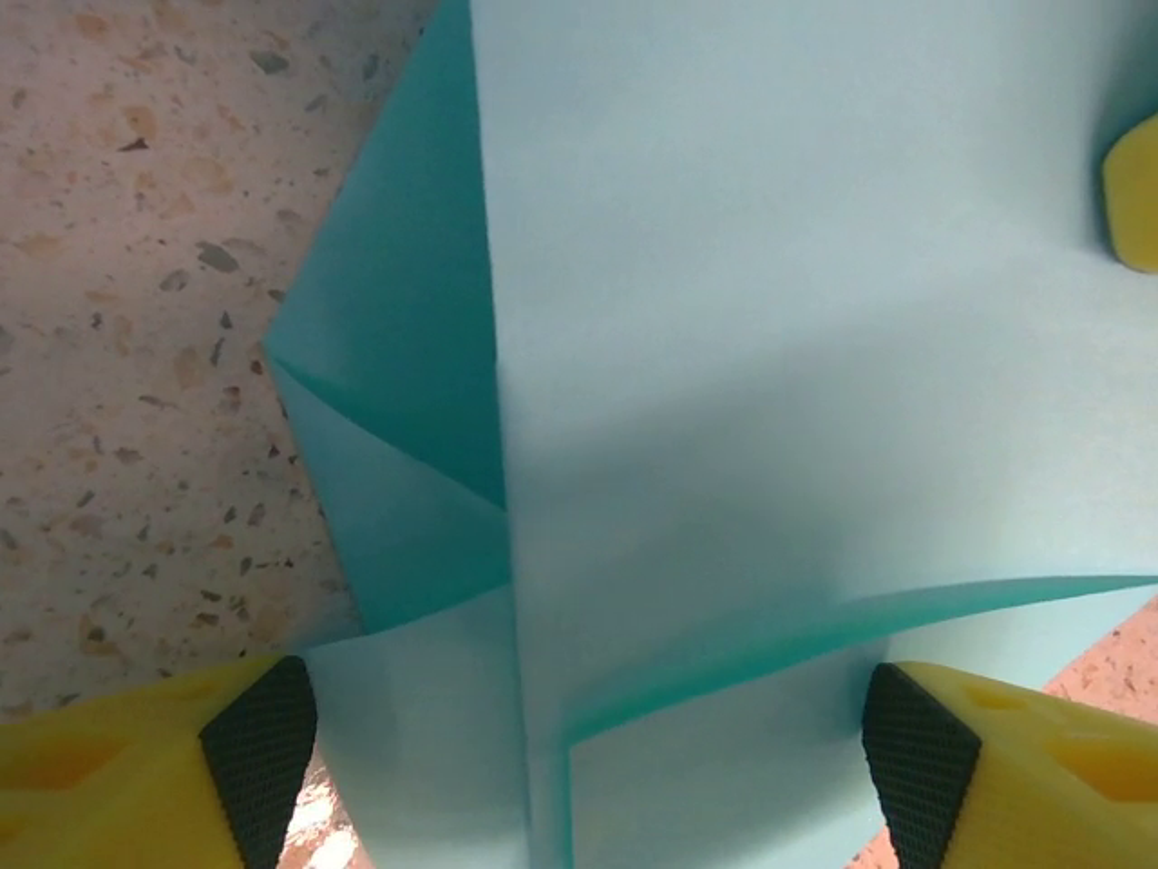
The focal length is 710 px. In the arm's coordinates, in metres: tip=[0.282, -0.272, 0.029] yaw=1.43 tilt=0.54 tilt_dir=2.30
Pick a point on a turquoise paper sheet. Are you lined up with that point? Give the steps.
Turquoise paper sheet: pixel (802, 335)
Where the gripper would land: (588, 692)
Error right in the picture ≈ 0.021 m
Error up in the picture ≈ 0.046 m
Picture right, in the arm's axes = (cos(yaw), sin(yaw)) = (cos(1.43), sin(1.43)) = (0.140, 0.990)
Picture up, in the arm's axes = (-sin(yaw), cos(yaw)) = (-0.990, 0.140)
Move = error right × picture right + error up × picture up = 0.021 × (0.140, 0.990) + 0.046 × (-0.990, 0.140) = (-0.043, 0.027) m
Target = tip + move = (0.282, -0.272) + (-0.043, 0.027) = (0.239, -0.245) m
Distance to move = √((-0.043)² + 0.027²) = 0.051 m
Lined up (within 0.02 m)? 0.051 ≥ 0.02, so no
